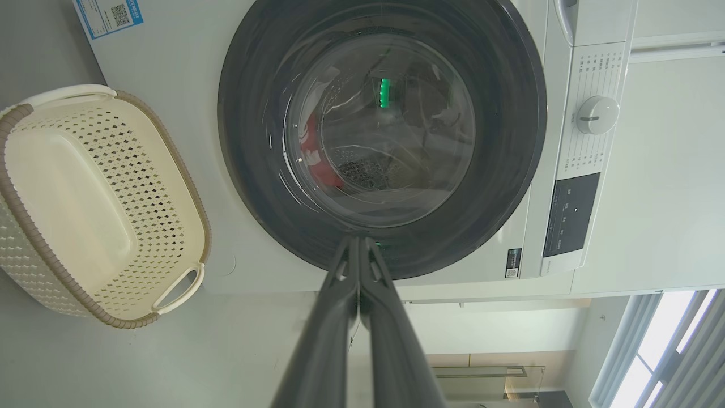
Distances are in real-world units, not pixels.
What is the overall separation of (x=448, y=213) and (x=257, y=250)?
0.35 metres

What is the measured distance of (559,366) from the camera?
3495 mm

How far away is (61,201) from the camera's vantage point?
0.40 m

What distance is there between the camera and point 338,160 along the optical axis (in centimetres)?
50.6

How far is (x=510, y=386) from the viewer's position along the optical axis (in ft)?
12.21

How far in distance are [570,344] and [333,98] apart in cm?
420.6

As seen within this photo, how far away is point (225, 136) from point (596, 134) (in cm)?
50.3

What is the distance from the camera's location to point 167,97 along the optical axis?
16.17 inches

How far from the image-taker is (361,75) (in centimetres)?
43.6

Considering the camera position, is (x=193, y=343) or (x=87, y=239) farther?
(x=193, y=343)

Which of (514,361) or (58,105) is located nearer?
(58,105)

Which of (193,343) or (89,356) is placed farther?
(193,343)

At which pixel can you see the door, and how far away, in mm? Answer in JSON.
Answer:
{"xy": [510, 170], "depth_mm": 385}

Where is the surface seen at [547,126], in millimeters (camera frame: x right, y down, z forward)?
(241, -124, 354)

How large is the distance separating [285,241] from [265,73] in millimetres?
255

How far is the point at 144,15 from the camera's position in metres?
0.37

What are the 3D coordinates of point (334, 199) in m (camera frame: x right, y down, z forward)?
(-0.053, -0.041, 0.527)

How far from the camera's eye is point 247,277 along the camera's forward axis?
1.791ft
